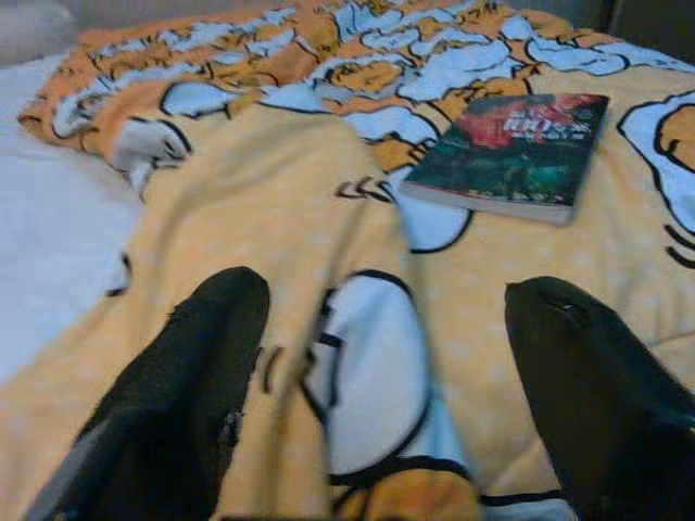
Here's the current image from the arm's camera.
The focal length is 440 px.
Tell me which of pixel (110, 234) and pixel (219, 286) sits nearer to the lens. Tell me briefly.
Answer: Pixel (219, 286), it seems.
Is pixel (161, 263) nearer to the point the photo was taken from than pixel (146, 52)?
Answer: Yes.
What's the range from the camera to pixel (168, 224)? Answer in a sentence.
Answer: Pixel (168, 224) sits about 31 centimetres away.
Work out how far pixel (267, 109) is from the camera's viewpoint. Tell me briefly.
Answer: 40 centimetres or so.
